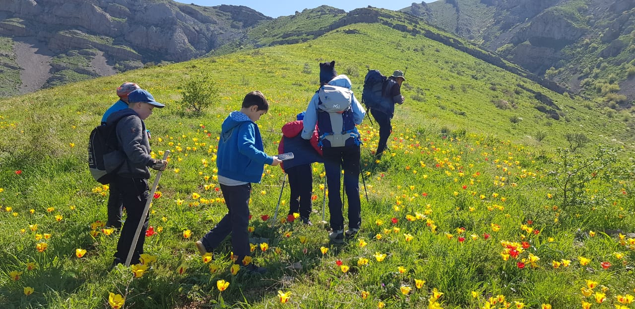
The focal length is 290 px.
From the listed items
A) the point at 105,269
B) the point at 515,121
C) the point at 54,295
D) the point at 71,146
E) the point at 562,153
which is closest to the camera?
the point at 54,295

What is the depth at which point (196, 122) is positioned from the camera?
9.52 meters

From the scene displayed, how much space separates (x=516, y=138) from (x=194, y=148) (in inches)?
843

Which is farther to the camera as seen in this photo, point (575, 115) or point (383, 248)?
point (575, 115)

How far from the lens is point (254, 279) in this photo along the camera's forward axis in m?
3.14

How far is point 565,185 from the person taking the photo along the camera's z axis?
5094 mm

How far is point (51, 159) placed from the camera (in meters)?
5.70

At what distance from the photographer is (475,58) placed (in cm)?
7012

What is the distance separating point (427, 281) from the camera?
3135mm

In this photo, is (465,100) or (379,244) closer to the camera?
(379,244)

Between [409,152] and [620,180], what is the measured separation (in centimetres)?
430

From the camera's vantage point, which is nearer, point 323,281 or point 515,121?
point 323,281

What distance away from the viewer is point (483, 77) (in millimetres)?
52000

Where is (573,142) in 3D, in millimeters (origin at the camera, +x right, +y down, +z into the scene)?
(23224, -1057, 25969)

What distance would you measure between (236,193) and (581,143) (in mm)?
25761

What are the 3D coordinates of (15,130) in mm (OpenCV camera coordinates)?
(-8178, -652, 7762)

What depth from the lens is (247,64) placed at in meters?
31.6

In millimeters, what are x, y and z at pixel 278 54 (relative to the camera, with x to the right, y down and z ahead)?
(-5566, -14108, 40438)

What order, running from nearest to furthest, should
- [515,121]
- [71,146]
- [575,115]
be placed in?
[71,146]
[515,121]
[575,115]

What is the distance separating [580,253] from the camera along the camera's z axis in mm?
3672

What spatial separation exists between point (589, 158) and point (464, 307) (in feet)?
14.5

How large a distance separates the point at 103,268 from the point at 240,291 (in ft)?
5.36

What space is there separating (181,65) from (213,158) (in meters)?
30.7
